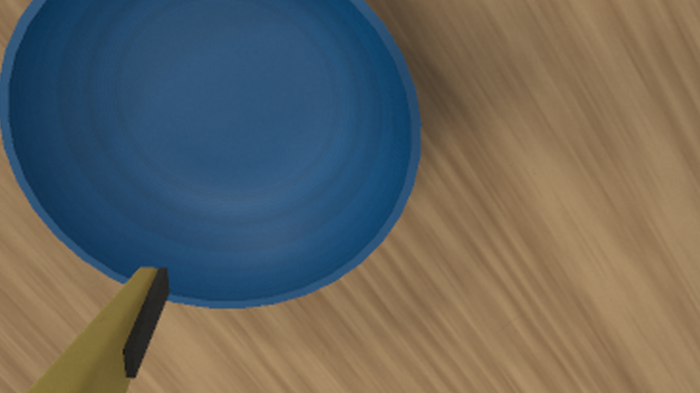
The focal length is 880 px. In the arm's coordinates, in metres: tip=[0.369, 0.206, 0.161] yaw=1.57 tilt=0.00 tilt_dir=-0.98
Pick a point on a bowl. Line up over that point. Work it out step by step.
Bowl: pixel (210, 115)
Going straight down, the gripper lands at: (425, 13)
Gap right in the image ≈ -0.070 m
Gap up in the image ≈ -0.036 m
Image right, in the arm's axes = (cos(yaw), sin(yaw)) = (cos(1.57), sin(1.57)) = (0.001, 1.000)
Image up, in the arm's axes = (-sin(yaw), cos(yaw)) = (-1.000, 0.001)
Move = gap right * image right + gap up * image up = -0.070 * (0.001, 1.000) + (-0.036) * (-1.000, 0.001) = (0.036, -0.070) m
Goal = tip + move = (0.369, 0.206) + (0.036, -0.070) = (0.405, 0.136) m
Distance to move = sqrt(0.036^2 + (-0.070)^2) = 0.079 m
Lined up before the move (within 0.02 m)? 0.079 >= 0.02, so no
